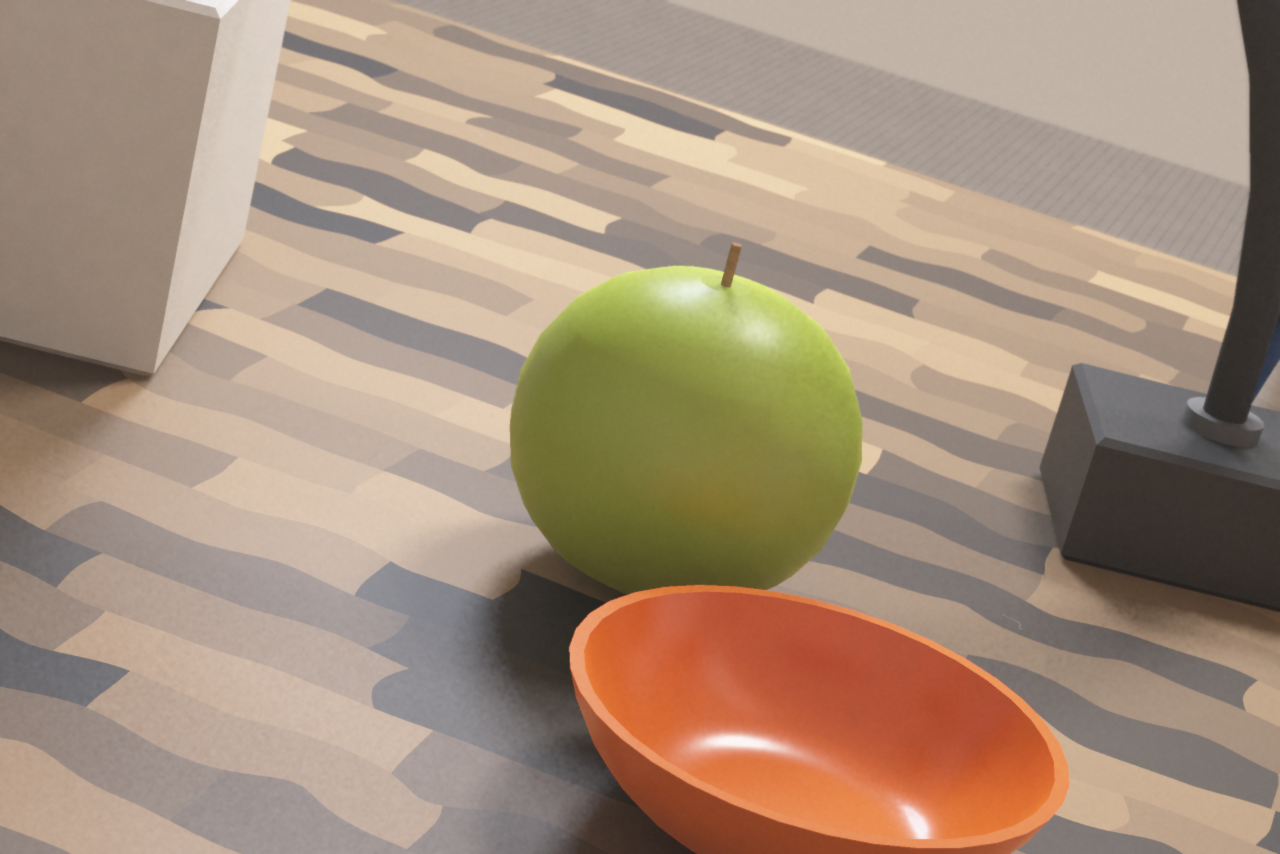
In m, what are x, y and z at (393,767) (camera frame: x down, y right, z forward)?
(0.068, -0.049, 0.532)

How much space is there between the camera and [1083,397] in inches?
29.25

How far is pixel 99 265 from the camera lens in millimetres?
675

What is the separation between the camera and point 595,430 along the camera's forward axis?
595 mm

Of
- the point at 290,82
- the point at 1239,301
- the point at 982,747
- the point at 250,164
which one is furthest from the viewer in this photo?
the point at 290,82

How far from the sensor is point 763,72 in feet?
16.796

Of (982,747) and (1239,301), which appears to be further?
(1239,301)

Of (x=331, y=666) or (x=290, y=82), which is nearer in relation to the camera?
(x=331, y=666)

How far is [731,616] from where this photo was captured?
577 millimetres

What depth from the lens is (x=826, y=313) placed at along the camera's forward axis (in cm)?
87.5

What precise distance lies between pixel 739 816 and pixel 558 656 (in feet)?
0.368

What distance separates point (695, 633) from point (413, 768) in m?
0.074

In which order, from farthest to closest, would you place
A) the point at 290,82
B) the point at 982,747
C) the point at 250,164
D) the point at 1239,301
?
the point at 290,82 > the point at 250,164 > the point at 1239,301 > the point at 982,747

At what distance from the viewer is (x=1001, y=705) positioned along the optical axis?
0.562 metres

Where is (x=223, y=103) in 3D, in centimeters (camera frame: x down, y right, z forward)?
(-8.4, -10.8, 69.0)

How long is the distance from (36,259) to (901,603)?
0.235m

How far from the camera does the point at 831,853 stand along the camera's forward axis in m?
0.491

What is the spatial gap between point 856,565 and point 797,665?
0.108 m

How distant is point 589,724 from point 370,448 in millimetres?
179

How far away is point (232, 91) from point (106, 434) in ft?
0.352

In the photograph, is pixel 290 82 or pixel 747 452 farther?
pixel 290 82

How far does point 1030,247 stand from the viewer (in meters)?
1.012

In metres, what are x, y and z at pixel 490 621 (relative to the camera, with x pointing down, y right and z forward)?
(0.044, -0.034, 0.603)
